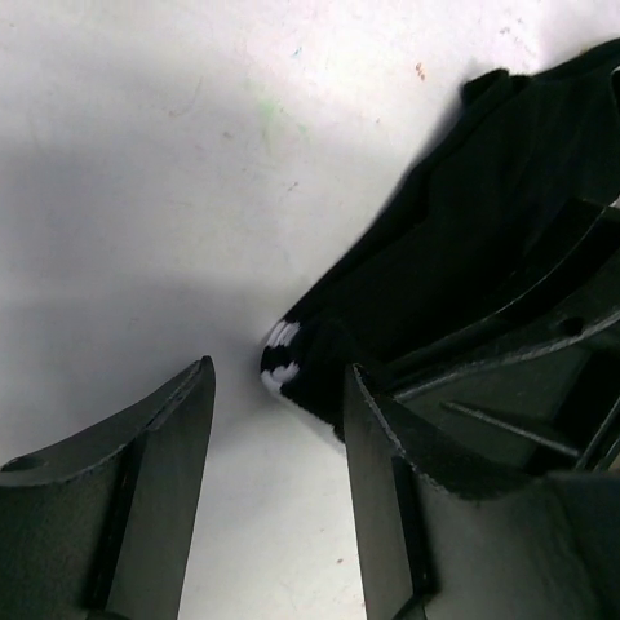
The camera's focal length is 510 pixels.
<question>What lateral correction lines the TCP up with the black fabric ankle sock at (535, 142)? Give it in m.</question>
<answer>0.103 m to the right</answer>
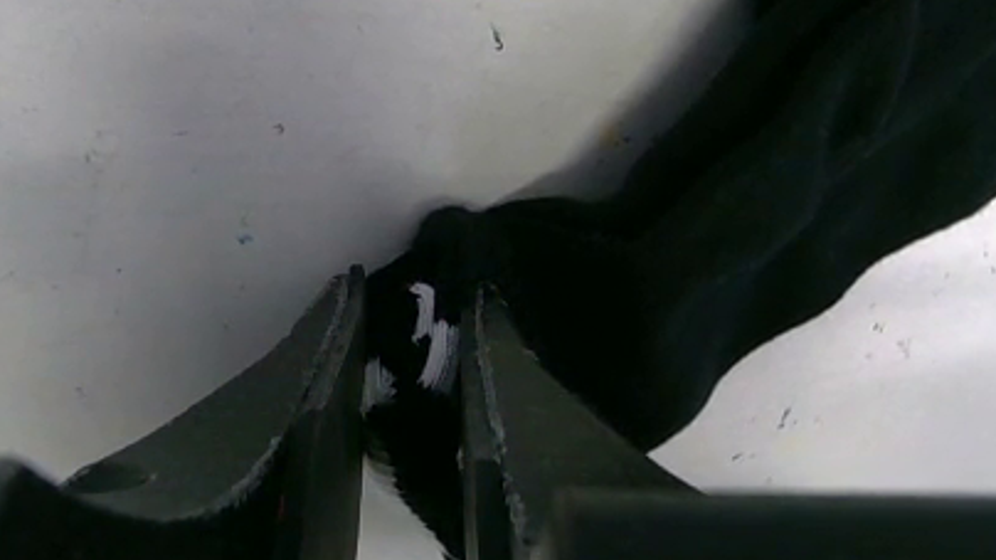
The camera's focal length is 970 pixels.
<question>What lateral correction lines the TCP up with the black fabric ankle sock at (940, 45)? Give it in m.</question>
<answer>0.099 m to the right</answer>
